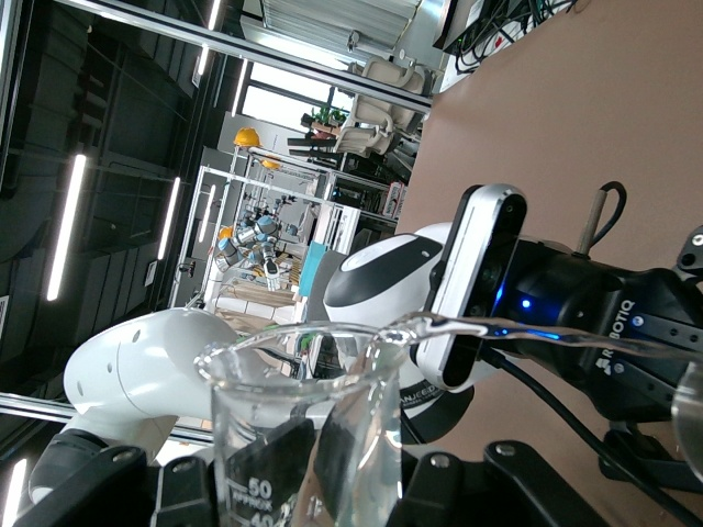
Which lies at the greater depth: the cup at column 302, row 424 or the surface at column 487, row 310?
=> the surface at column 487, row 310
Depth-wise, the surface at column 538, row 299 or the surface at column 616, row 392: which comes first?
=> the surface at column 616, row 392
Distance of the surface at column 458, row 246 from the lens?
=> 22.5 cm
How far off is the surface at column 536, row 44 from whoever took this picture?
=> 71.0 cm
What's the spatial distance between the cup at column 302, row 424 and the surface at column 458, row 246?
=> 15.2 cm
